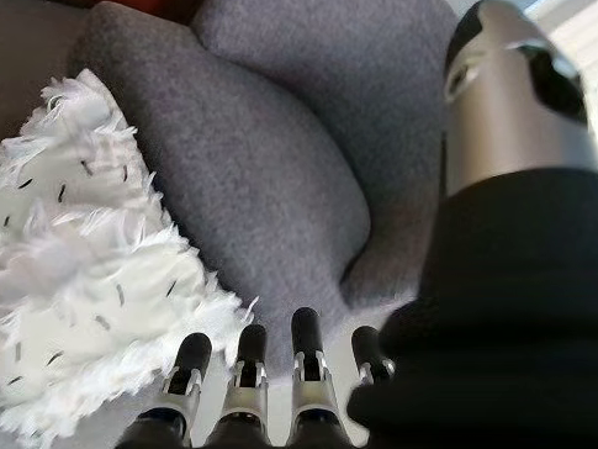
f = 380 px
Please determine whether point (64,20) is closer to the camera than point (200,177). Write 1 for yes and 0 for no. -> 0
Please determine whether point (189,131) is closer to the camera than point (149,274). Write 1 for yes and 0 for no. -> 0
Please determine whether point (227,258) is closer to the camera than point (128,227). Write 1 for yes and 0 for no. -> 0
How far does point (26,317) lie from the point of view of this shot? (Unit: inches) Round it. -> 18 in, roughly.
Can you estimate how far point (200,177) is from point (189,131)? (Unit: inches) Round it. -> Somewhere around 3 in.
